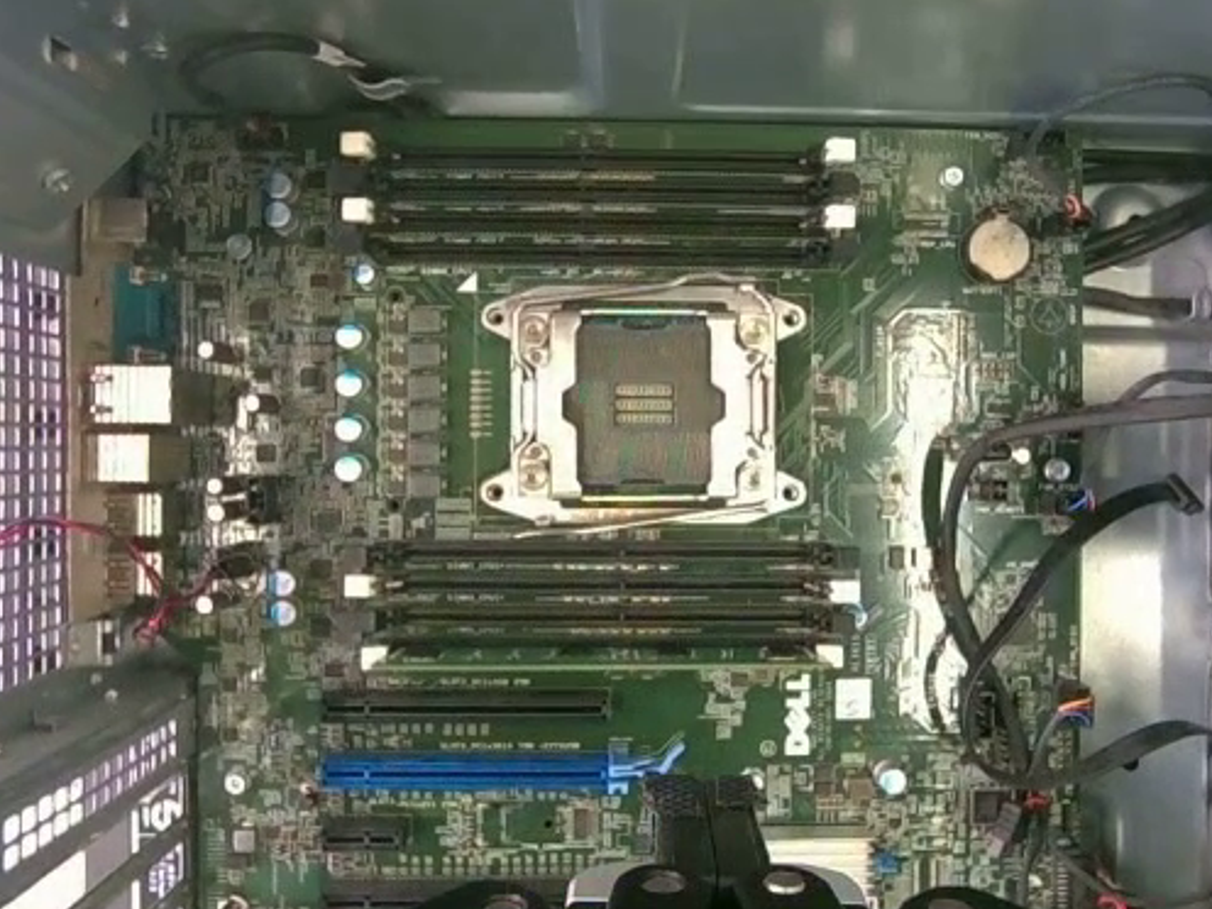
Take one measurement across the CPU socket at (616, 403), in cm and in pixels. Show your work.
Real size ≈ 8.3 cm
Opposite edges: (511, 403), (773, 403)
Size in the image = 773 − 511 = 262 px
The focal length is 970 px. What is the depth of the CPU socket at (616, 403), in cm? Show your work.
Depth = focal length × real size / size in the image = 970 × 8.3 / 262 = 30.7 cm
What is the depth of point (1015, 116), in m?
0.31
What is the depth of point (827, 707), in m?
0.31
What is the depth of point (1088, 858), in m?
0.32
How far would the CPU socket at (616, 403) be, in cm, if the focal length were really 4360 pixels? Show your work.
Depth = focal length × real size / size in the image = 4360 × 8.3 / 262 = 138.1 cm
